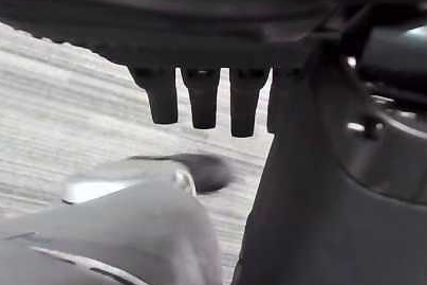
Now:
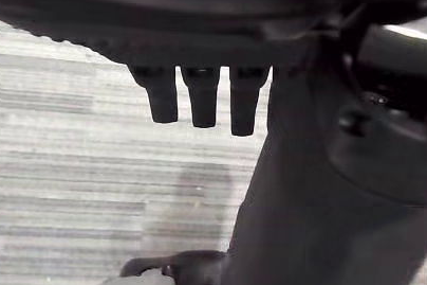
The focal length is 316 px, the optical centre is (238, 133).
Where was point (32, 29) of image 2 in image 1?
on the gripper
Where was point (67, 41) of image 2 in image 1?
on the gripper
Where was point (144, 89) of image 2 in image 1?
on the gripper
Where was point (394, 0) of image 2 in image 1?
on the gripper
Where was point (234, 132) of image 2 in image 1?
on the gripper
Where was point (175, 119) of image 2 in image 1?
on the gripper
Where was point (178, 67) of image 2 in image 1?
on the gripper
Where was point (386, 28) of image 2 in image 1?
on the gripper
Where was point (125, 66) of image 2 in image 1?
on the gripper
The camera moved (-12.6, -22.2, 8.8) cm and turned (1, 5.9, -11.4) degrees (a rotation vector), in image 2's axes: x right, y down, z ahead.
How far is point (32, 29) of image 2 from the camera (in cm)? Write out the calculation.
In image 1: it moves with the camera, so can't triangulate
Estimated depth ~ 4.6 cm
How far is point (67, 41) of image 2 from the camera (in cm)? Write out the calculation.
In image 1: it moves with the camera, so can't triangulate
Estimated depth ~ 4.7 cm
